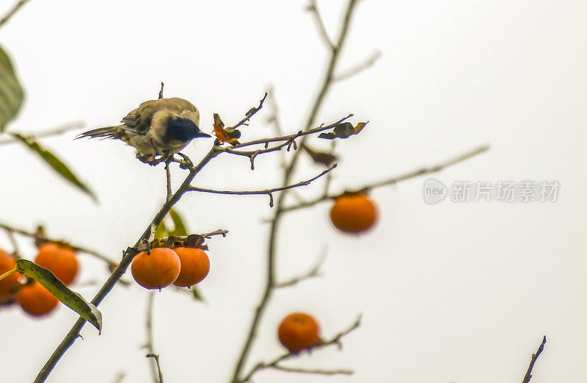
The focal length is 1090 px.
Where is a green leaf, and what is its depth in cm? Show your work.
Location: (62, 292)
Edges: (17, 259), (101, 322)
Span in pixels = √((101 - 17)² + (322 - 259)²) = 105 px
Physical span ≈ 10.1 cm
Distance = focal length × physical span / span in pixels = 1090 × 10.1 / 105 = 104.8 cm
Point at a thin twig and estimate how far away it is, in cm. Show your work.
Location: (122, 269)
Edges: (36, 381), (212, 150)
Span in pixels = √((212 - 36)² + (381 - 150)²) = 290 px
Physical span ≈ 28.3 cm
Distance = focal length × physical span / span in pixels = 1090 × 28.3 / 290 = 106.4 cm
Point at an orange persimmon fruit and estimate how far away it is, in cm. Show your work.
Location: (155, 268)
Edges: (132, 273), (180, 262)
Span in pixels = √((180 - 132)² + (273 - 262)²) = 49 px
Physical span ≈ 5.3 cm
Distance = focal length × physical span / span in pixels = 1090 × 5.3 / 49 = 117.9 cm
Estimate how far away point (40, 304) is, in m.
1.474
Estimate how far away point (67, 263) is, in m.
1.532
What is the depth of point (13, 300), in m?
1.452
